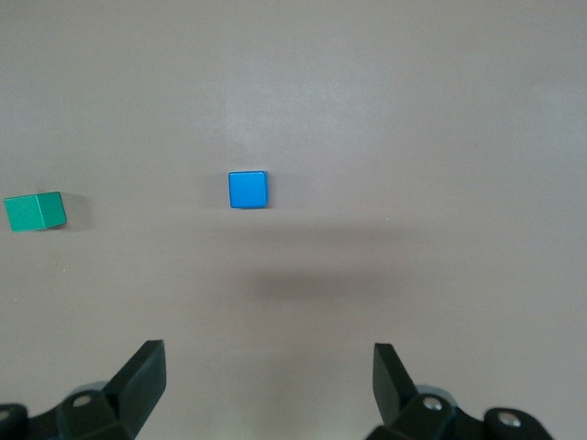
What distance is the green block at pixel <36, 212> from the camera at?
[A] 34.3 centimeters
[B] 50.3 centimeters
[B]
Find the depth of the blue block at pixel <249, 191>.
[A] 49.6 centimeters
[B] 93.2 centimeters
[A]
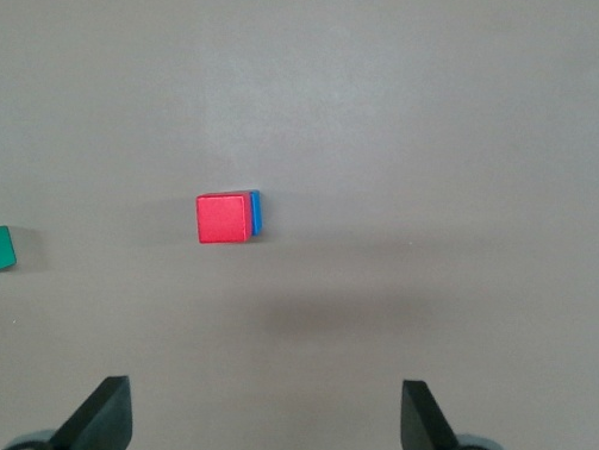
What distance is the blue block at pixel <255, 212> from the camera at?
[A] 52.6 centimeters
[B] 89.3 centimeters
[A]
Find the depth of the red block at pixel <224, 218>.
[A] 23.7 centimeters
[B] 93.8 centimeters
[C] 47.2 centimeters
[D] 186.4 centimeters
[C]
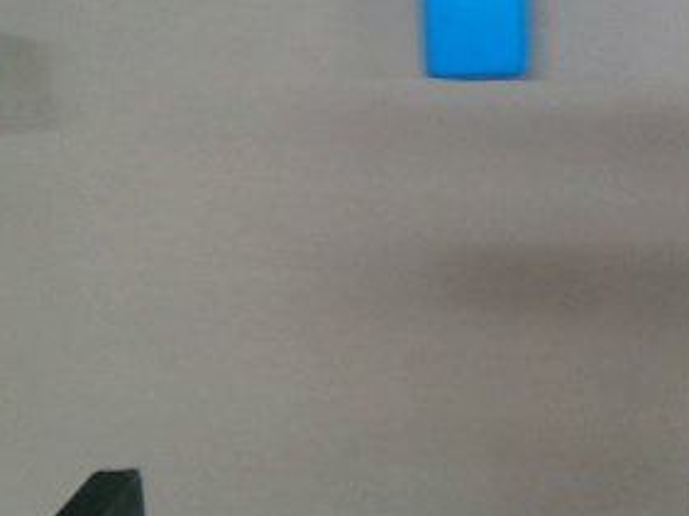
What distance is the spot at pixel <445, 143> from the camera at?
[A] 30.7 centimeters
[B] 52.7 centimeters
[B]
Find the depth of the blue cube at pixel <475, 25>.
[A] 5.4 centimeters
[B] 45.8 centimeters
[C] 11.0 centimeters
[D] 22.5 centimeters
[B]
